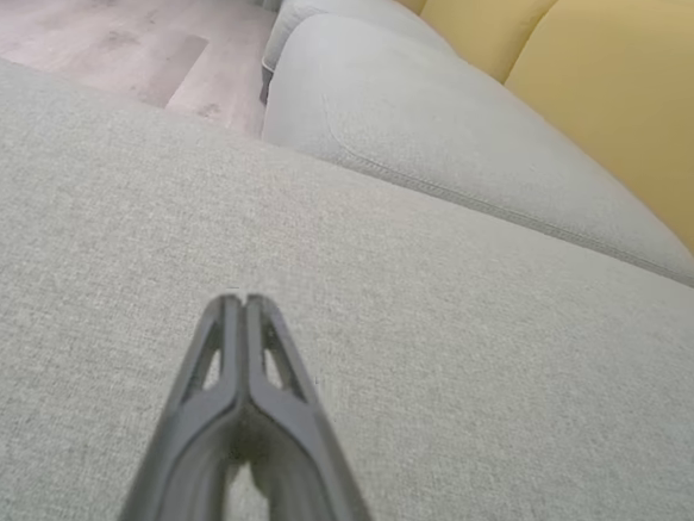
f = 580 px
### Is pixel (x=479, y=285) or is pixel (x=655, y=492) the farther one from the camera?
pixel (x=479, y=285)

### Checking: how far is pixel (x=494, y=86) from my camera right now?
134.0 cm

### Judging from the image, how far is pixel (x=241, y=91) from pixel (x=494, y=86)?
87.3 cm

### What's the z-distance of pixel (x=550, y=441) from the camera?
27.1 cm

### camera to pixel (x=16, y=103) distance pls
34.6 cm

